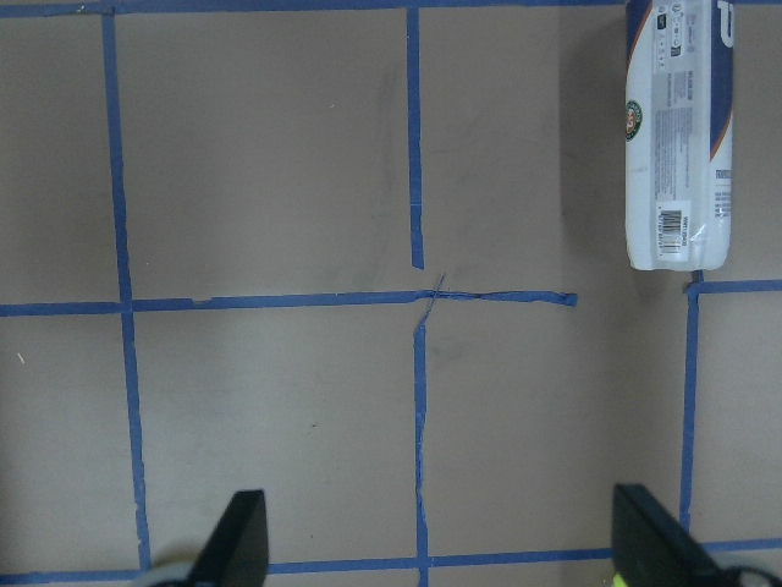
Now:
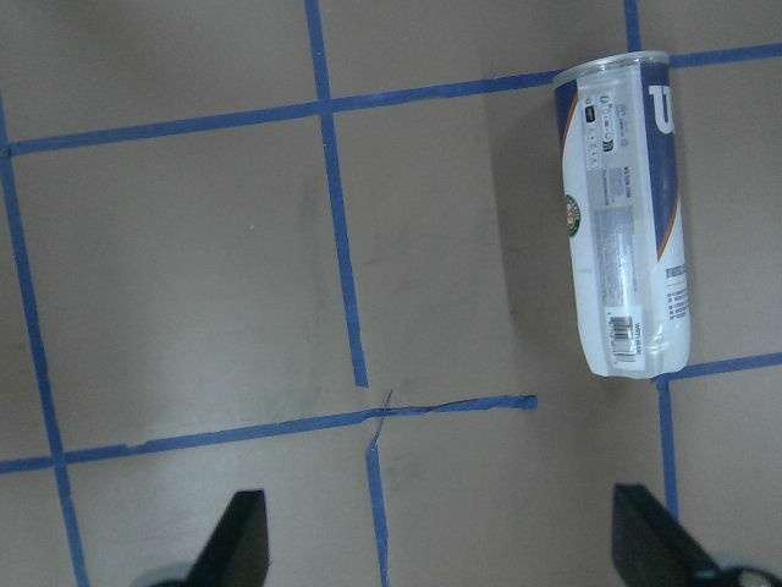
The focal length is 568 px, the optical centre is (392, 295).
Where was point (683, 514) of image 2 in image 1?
[700, 420]
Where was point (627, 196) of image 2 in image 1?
[688, 98]
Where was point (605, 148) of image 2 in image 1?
[672, 53]
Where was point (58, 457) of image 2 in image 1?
[126, 304]
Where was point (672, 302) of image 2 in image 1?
[719, 201]
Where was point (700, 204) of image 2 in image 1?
[745, 132]
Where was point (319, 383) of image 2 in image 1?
[378, 260]
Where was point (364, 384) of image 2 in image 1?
[420, 266]
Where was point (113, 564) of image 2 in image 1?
[165, 412]
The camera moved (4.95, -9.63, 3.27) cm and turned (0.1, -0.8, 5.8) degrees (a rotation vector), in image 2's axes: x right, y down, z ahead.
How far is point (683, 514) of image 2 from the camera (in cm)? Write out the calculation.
In image 1: (700, 420)
Lens distortion: small
With the camera's turn undone = (700, 420) rotated by (-0.1, 0.8, -5.8) degrees = (722, 390)
Parallax in y = 390 - 514 = -124 px
Pixels from centre = 390 - 295 = 95 px
Depth = (focal length * move down - pixels from centre * move ahead) / parallax = (568 * (-9.63) - 95 * 3.27) / (-124) = (-5469.84 - 310.65) / (-124) = -5780.49 / (-124) = 46.6 cm
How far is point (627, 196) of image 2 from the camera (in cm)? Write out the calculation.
In image 1: (688, 98)
Lens distortion: small
With the camera's turn undone = (688, 98) rotated by (-0.1, 0.8, -5.8) degrees = (676, 68)
Parallax in y = 68 - 196 = -128 px
Pixels from centre = 68 - 295 = -227 px
Depth = (focal length * move down - pixels from centre * move ahead) / parallax = (568 * (-9.63) - (-227) * 3.27) / (-128) = (-5469.84 - (-742.29)) / (-128) = -4727.55 / (-128) = 36.9 cm
